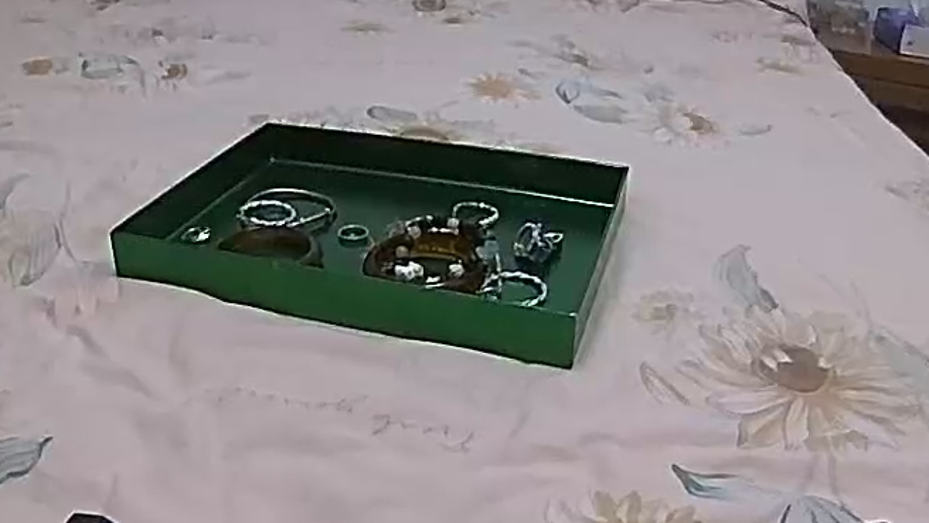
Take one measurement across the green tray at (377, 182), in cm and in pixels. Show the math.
True span ≈ 30.9 cm
Opposite edges: (161, 195), (601, 269)
Apparent span = √((601 − 161)² + (269 − 195)²) = 446 px
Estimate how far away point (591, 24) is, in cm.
121.2
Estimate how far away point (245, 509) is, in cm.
36.5
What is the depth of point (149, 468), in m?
0.381
